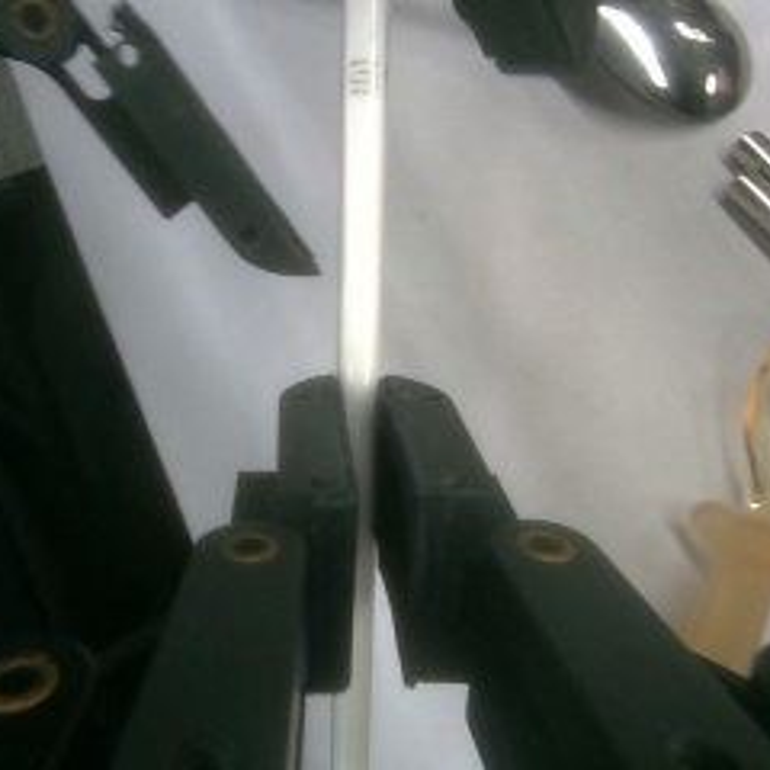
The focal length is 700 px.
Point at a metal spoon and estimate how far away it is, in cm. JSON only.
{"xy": [668, 40], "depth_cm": 18.4}
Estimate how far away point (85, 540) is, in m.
0.228
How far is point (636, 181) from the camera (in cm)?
18.1
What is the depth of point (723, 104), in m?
0.181
